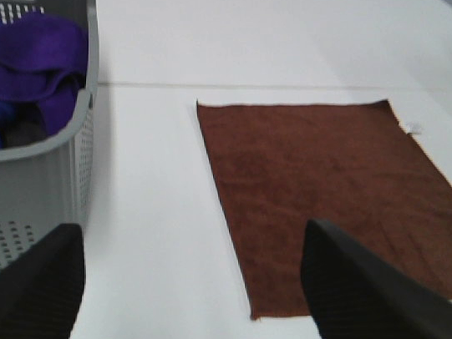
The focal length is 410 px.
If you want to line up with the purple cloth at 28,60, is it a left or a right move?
left
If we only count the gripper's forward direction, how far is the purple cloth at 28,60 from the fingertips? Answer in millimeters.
366
